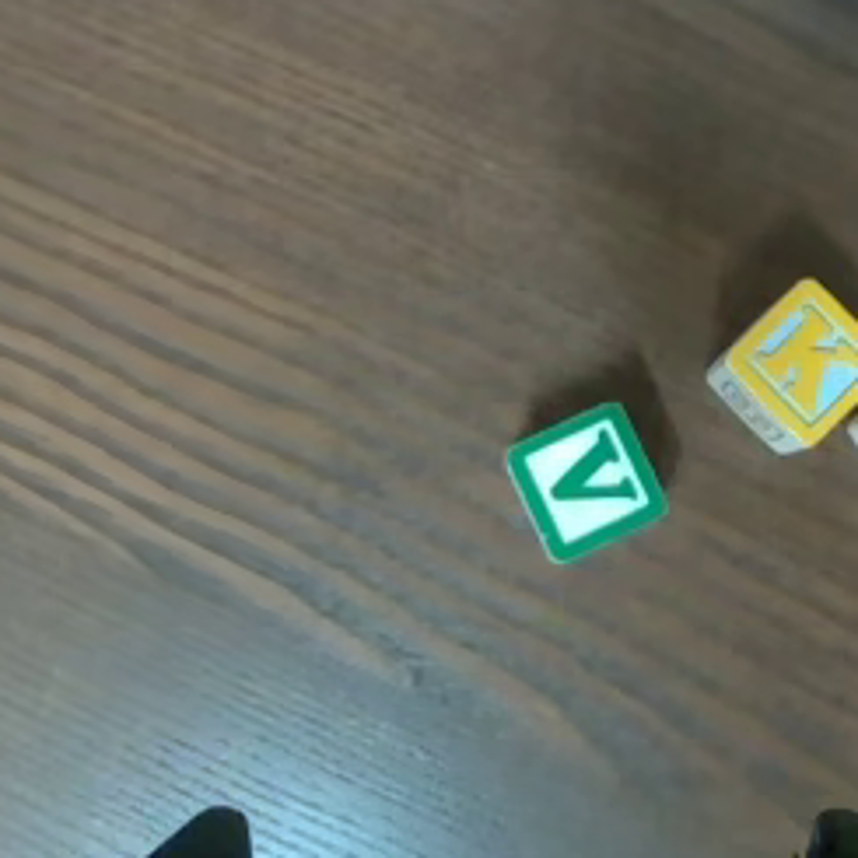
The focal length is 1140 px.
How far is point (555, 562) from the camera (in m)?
0.299
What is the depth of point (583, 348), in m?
0.302
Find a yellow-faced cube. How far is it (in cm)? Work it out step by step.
Location: (800, 369)
Edges: (748, 421), (849, 319)
Span in pixels = √((849 − 748)² + (421 − 319)²) = 144 px
Physical span ≈ 3.4 cm
Distance from the camera = focal length × physical span ÷ span in pixels = 1140 × 3.4 ÷ 144 = 26.9 cm
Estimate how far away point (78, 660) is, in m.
0.297
